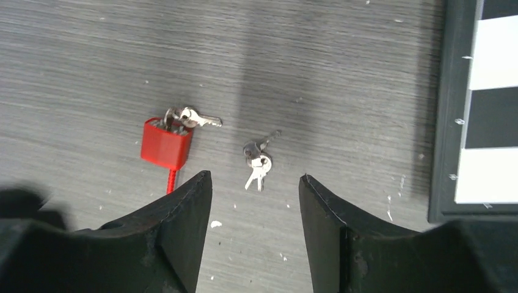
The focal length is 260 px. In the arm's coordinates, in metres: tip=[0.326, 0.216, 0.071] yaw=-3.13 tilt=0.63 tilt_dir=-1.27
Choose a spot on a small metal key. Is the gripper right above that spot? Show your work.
Small metal key: at (261, 164)
Going straight down, the gripper lands at: (271, 149)
Offset right in the picture ≈ -0.007 m
Offset up in the picture ≈ -0.012 m
Picture right, in the arm's axes = (cos(yaw), sin(yaw)) = (cos(-3.13), sin(-3.13)) = (-1.000, -0.012)
Picture up, in the arm's axes = (-sin(yaw), cos(yaw)) = (0.012, -1.000)
Move = offset right × picture right + offset up × picture up = -0.007 × (-1.000, -0.012) + (-0.012) × (0.012, -1.000) = (0.007, 0.012) m
Target = tip + move = (0.326, 0.216) + (0.007, 0.012) = (0.333, 0.228) m
Distance to move = √(0.007² + 0.012²) = 0.014 m
Lined up (within 0.02 m)? 0.014 < 0.02, so yes
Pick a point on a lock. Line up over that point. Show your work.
Lock: at (166, 137)
Going straight down, the gripper lands at: (271, 149)
Offset right in the picture ≈ -0.075 m
Offset up in the picture ≈ 0.012 m
Picture right, in the arm's axes = (cos(yaw), sin(yaw)) = (cos(-3.13), sin(-3.13)) = (-1.000, -0.012)
Picture up, in the arm's axes = (-sin(yaw), cos(yaw)) = (0.012, -1.000)
Move = offset right × picture right + offset up × picture up = -0.075 × (-1.000, -0.012) + 0.012 × (0.012, -1.000) = (0.075, -0.011) m
Target = tip + move = (0.326, 0.216) + (0.075, -0.011) = (0.401, 0.205) m
Distance to move = √(0.075² + (-0.011)²) = 0.076 m
Lined up already (within 0.02 m)? 0.076 ≥ 0.02, so no
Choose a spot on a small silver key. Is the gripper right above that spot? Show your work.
Small silver key: at (191, 119)
Going straight down, the gripper lands at: (271, 149)
Offset right in the picture ≈ -0.063 m
Offset up in the picture ≈ 0.022 m
Picture right, in the arm's axes = (cos(yaw), sin(yaw)) = (cos(-3.13), sin(-3.13)) = (-1.000, -0.012)
Picture up, in the arm's axes = (-sin(yaw), cos(yaw)) = (0.012, -1.000)
Move = offset right × picture right + offset up × picture up = -0.063 × (-1.000, -0.012) + 0.022 × (0.012, -1.000) = (0.063, -0.021) m
Target = tip + move = (0.326, 0.216) + (0.063, -0.021) = (0.389, 0.195) m
Distance to move = √(0.063² + (-0.021)²) = 0.066 m
Lined up (within 0.02 m)? 0.066 ≥ 0.02, so no
